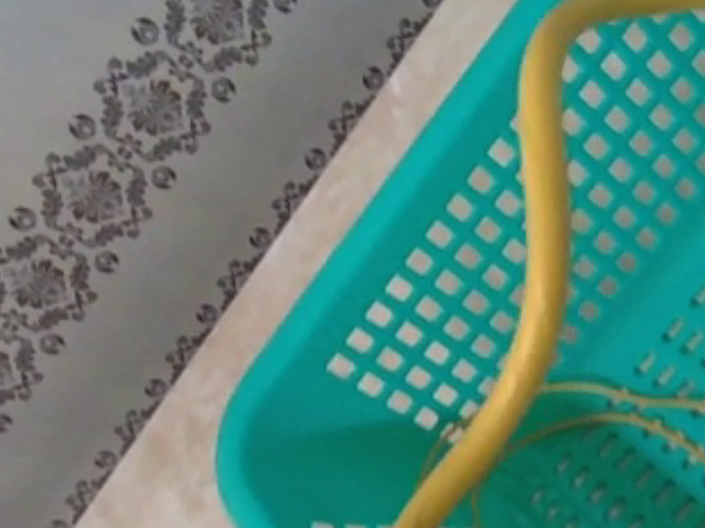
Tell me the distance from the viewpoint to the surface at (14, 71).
Around 449 millimetres
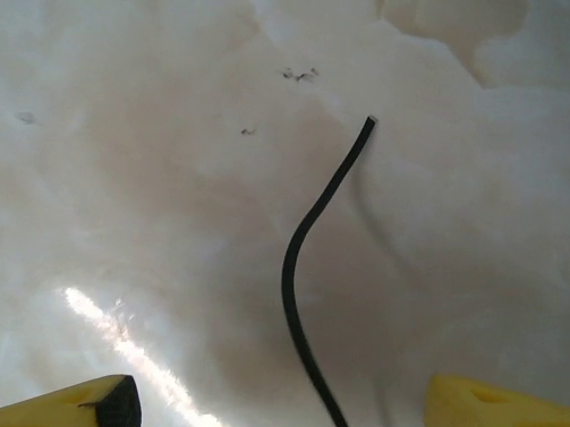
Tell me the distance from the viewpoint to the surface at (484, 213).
Around 119 millimetres
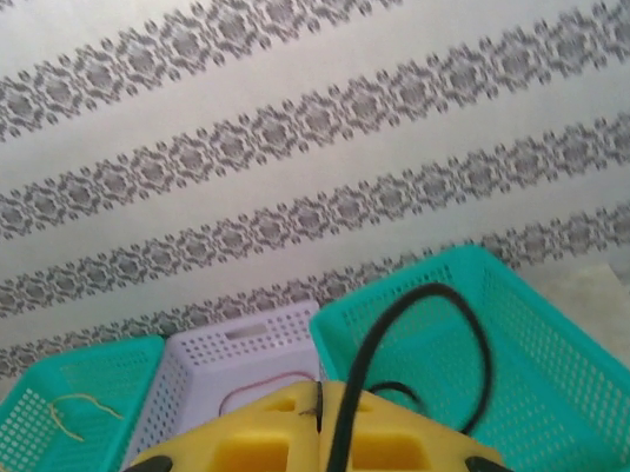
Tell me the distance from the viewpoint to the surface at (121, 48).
Around 541 millimetres
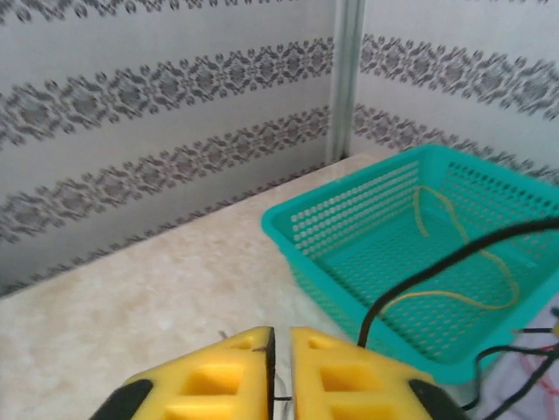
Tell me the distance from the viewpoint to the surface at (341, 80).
Around 698 millimetres
